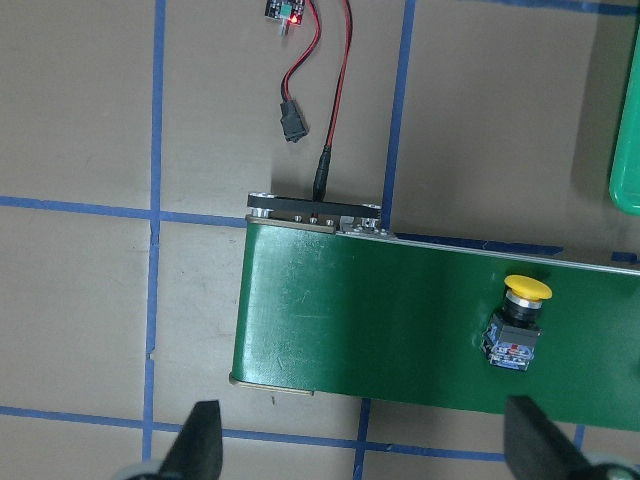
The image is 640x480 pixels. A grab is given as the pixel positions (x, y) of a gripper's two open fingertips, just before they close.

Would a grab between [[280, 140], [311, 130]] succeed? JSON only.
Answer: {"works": true}

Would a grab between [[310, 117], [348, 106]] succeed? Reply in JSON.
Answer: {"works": false, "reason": "misses"}

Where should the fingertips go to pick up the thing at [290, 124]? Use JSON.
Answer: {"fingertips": [[272, 126], [313, 116]]}

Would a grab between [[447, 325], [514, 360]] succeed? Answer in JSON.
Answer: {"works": false, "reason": "finger_hits_object"}

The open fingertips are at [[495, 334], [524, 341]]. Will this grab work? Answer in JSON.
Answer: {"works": false, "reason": "too_narrow"}

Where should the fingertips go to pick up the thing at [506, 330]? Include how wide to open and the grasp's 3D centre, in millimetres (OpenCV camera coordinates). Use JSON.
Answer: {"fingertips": [[480, 315], [546, 331]], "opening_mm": 61, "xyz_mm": [169, 72, 410]}

